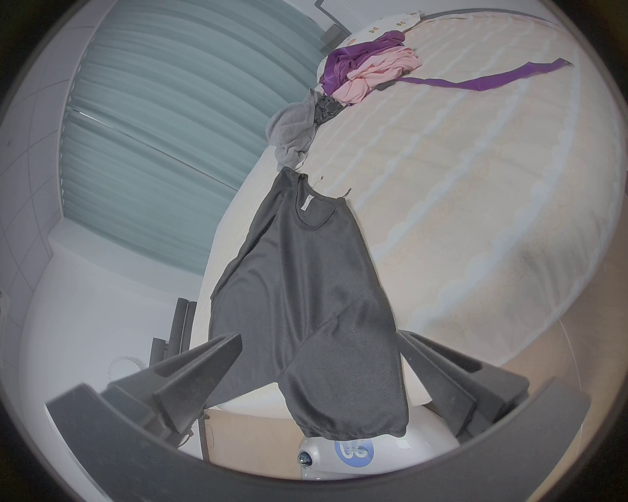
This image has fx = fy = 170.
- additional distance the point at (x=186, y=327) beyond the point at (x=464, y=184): 171.4 centimetres
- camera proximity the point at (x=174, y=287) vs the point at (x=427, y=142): The point at (x=427, y=142)
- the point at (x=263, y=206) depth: 40.9 centimetres
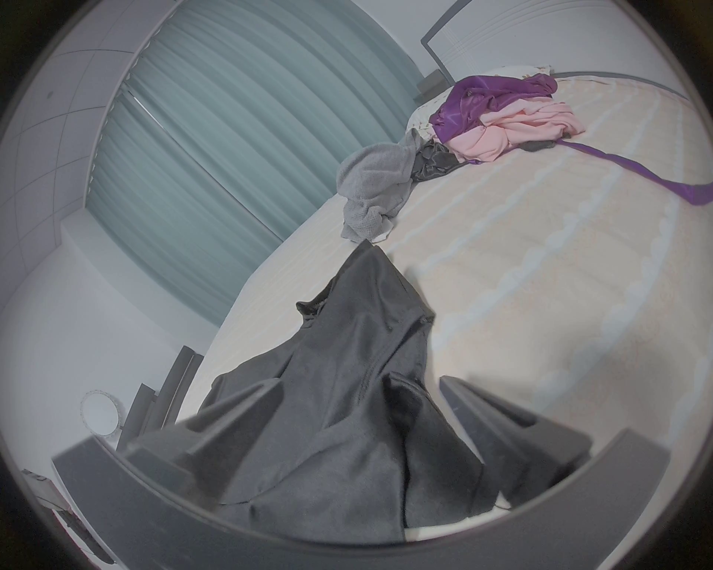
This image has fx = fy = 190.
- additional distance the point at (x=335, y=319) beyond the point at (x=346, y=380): 3.8 centimetres
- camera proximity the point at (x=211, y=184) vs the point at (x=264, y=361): The point at (x=264, y=361)
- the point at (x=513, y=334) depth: 10.1 centimetres
